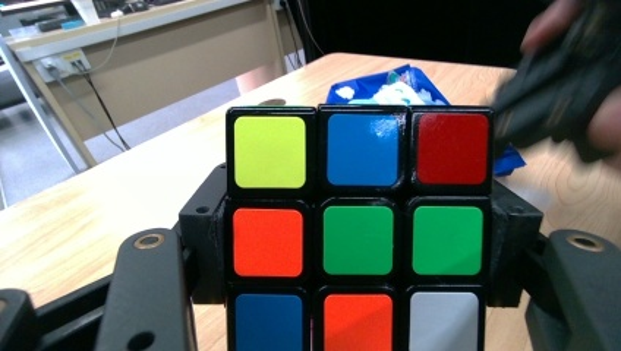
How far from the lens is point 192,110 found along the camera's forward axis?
2170mm

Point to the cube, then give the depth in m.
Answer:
(359, 234), 0.072 m

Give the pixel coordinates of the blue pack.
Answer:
(388, 84)

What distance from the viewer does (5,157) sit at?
226.4cm

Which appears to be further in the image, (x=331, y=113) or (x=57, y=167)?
(x=57, y=167)

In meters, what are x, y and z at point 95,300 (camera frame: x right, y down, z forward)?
(-0.046, 0.027, 0.067)

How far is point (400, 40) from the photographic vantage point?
47.47 inches

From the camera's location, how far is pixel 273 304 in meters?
0.073

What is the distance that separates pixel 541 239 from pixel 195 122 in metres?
0.490

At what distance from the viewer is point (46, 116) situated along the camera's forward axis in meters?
1.349

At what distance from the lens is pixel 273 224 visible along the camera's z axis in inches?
2.89

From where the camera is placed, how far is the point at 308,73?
0.588 m

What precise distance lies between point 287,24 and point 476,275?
2050 mm

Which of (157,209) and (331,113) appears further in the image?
(157,209)

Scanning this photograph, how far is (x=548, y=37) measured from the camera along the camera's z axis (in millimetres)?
176

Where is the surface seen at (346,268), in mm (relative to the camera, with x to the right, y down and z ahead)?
(8, 21, 73)

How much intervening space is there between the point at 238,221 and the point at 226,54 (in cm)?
180.4

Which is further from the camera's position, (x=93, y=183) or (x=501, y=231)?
(x=93, y=183)

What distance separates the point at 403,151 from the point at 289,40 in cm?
205.1
